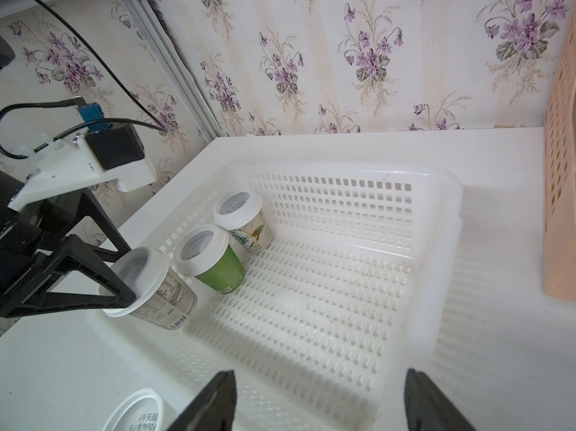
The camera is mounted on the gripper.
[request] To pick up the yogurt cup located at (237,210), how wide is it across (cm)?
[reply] 6.0 cm
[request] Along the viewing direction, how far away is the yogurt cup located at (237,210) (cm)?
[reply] 36.6 cm
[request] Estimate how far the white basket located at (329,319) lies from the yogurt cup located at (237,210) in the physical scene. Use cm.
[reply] 18.3 cm
